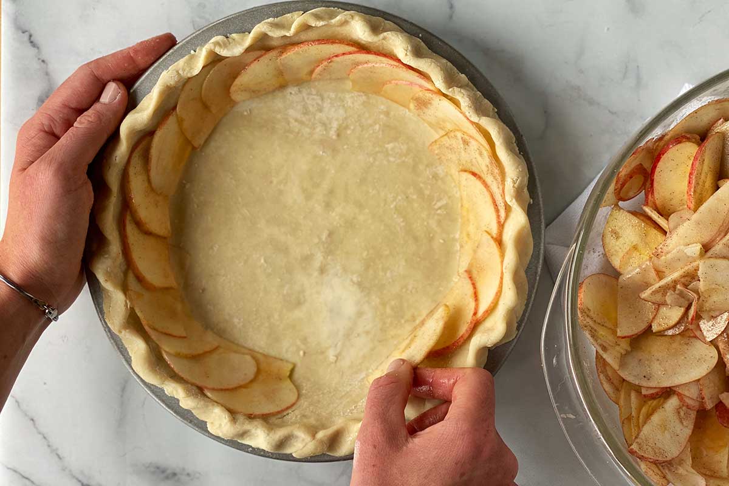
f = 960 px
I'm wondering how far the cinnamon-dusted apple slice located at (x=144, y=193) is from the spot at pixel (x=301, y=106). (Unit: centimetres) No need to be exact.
The spot at pixel (x=301, y=106) and the cinnamon-dusted apple slice located at (x=144, y=193) are 10 centimeters apart.
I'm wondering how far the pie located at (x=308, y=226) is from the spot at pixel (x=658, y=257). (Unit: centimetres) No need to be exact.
The spot at pixel (x=658, y=257) and the pie located at (x=308, y=226) are 19 centimeters apart.
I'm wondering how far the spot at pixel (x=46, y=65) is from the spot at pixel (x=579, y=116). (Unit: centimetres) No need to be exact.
The spot at pixel (x=579, y=116) and the spot at pixel (x=46, y=65) are 32 centimeters apart.
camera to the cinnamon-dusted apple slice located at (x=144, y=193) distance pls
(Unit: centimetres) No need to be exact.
The distance between the camera and the cinnamon-dusted apple slice located at (x=144, y=193) comes out to 52 centimeters.
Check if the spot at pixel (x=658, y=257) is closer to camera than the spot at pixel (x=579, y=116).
Yep.
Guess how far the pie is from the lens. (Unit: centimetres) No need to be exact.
The range from the camera to the pie is 54 centimeters.
